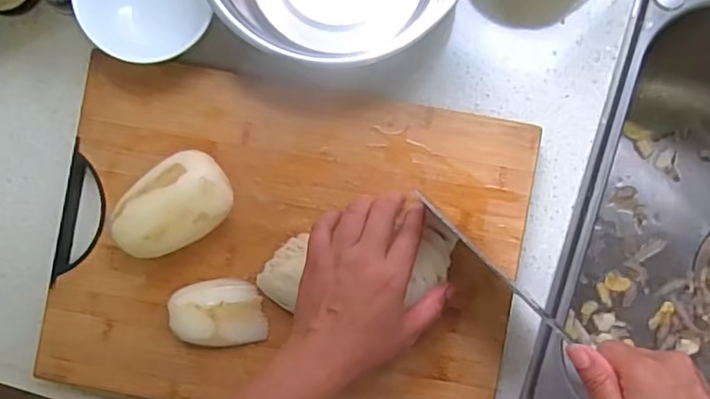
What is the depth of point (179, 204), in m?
0.43
